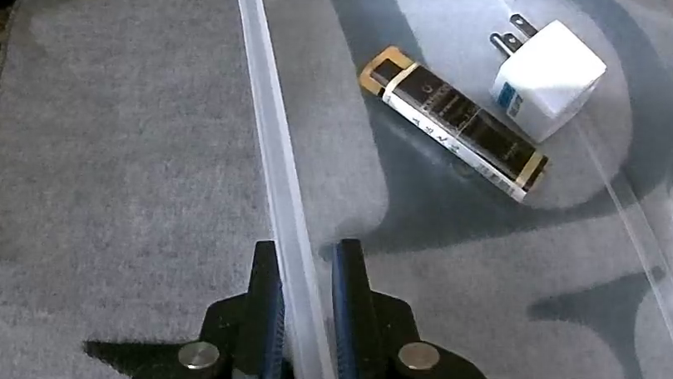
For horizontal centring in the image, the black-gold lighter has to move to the left.
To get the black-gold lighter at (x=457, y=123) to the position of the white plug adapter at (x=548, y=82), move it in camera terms 0.034 m to the right, 0.015 m up and 0.008 m back.
